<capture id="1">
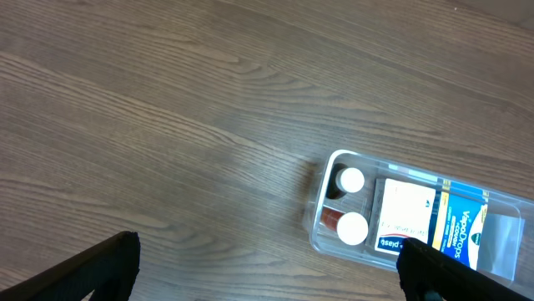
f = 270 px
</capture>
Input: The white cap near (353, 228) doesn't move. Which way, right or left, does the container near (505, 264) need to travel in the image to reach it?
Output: left
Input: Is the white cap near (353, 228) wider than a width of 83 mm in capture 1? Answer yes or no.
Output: No
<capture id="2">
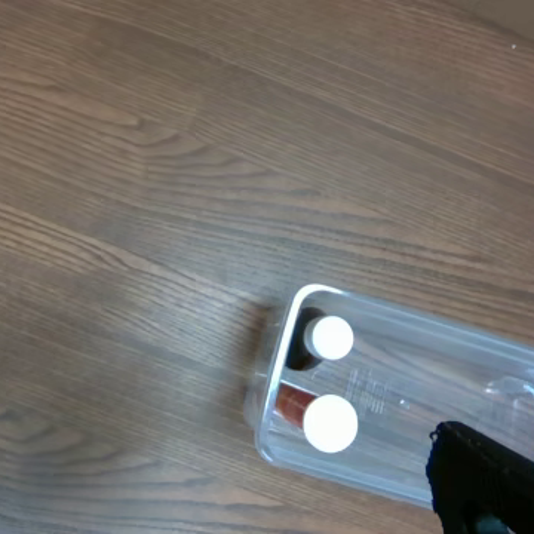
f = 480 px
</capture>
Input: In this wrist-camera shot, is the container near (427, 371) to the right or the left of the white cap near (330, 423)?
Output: right
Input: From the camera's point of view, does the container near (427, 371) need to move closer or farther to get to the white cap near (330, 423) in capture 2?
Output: closer
